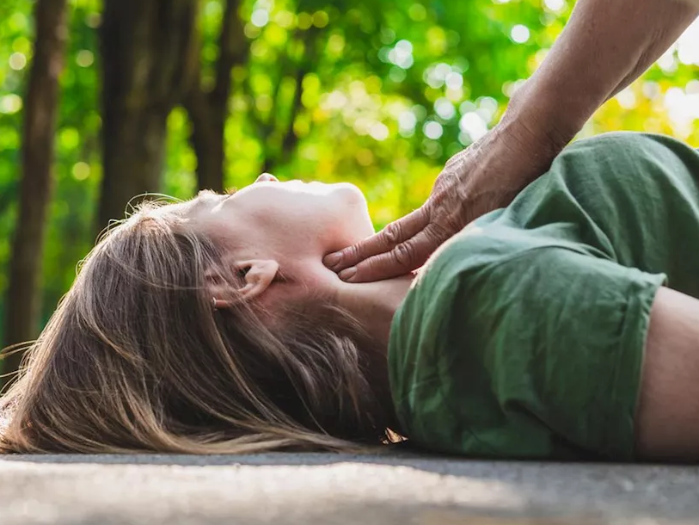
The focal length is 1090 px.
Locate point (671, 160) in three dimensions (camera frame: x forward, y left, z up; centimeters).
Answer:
(253, -74, 23)

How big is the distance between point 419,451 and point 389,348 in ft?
1.02

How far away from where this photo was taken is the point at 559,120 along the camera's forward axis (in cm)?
282

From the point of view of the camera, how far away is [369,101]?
1662 cm

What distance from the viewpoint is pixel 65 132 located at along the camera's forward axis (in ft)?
50.4

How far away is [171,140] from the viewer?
1651cm

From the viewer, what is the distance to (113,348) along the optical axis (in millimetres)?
2704

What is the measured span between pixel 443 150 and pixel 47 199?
6.63 metres

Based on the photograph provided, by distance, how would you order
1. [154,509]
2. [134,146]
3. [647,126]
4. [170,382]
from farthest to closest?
[647,126], [134,146], [170,382], [154,509]

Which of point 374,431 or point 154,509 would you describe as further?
point 374,431

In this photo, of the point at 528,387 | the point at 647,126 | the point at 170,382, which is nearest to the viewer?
the point at 528,387

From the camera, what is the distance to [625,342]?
1946mm

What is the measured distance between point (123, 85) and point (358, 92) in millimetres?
9127

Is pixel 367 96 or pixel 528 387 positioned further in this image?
pixel 367 96

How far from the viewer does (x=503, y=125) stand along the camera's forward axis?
113 inches

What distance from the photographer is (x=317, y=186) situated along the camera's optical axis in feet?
9.51

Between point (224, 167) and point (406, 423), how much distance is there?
327 inches

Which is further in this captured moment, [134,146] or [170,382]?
[134,146]

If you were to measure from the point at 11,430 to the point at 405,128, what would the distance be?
1202 cm

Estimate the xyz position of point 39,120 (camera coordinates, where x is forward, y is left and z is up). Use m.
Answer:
(7.09, 2.02, 0.93)

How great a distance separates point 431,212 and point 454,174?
119mm

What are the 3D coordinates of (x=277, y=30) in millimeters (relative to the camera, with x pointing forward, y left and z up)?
(15290, 1013, 3247)

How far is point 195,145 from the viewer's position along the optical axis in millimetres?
10382
